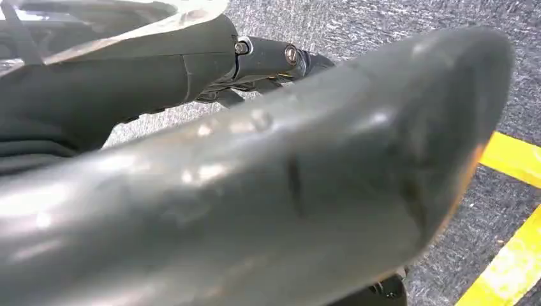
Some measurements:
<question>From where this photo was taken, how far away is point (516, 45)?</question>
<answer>Approximately 0.439 m.</answer>
